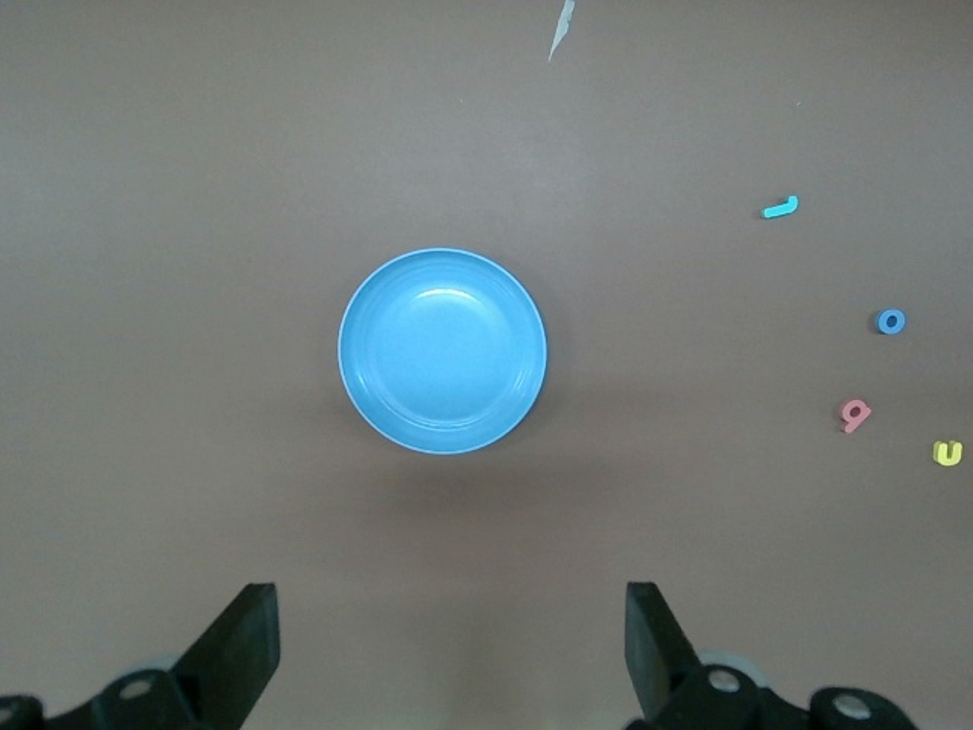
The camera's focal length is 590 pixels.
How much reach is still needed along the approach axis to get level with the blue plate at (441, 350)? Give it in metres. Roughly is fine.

Around 0.42 m to go.

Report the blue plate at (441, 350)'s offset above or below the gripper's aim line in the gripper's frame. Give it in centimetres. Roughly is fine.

Go 5 cm up.

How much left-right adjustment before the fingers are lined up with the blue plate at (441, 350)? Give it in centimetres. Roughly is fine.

Just about 4 cm left.

